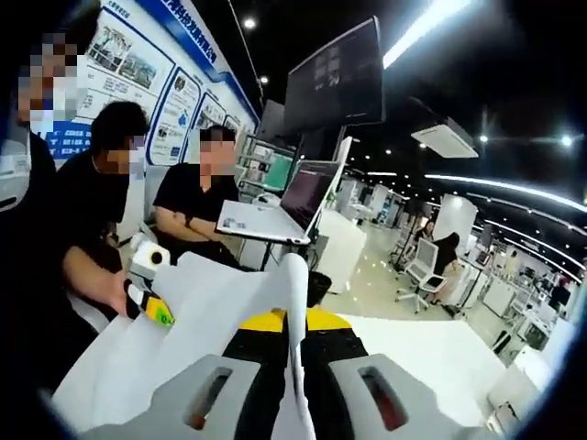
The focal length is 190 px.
[request] Range to pixel (433, 115), in centimetres?
[reply] 206 cm
[request] What is the depth value of pixel (406, 188), in centimetres?
[reply] 513 cm
[request] For this image, determine the depth of pixel (249, 221). [centimetres]
[reply] 58 cm
[request] i need the depth for pixel (404, 303)
[centimetres]
[reply] 236 cm
